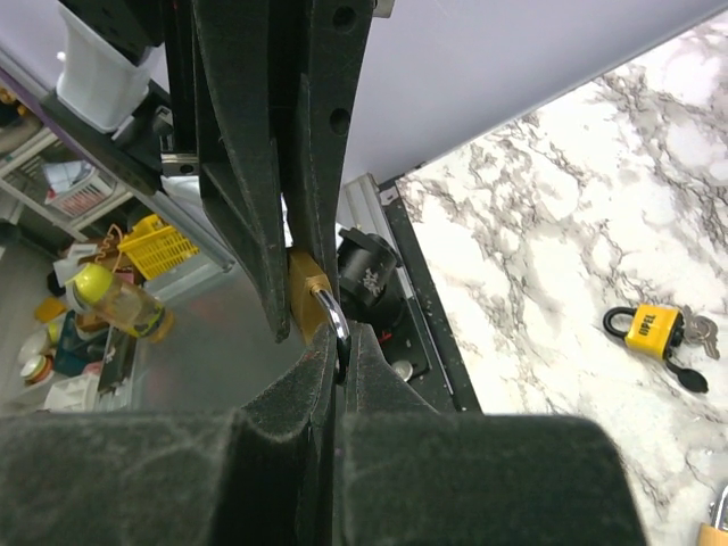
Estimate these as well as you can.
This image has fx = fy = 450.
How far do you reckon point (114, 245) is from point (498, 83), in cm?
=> Best guess: 192.8 cm.
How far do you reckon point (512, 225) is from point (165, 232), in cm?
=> Best guess: 154.4 cm.
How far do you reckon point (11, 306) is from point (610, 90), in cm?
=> Best guess: 280.2 cm.
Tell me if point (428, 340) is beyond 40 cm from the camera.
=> Yes
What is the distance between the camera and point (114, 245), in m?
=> Point (114, 245) sits about 2.044 m away.
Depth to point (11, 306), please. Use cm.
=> 230.8 cm.
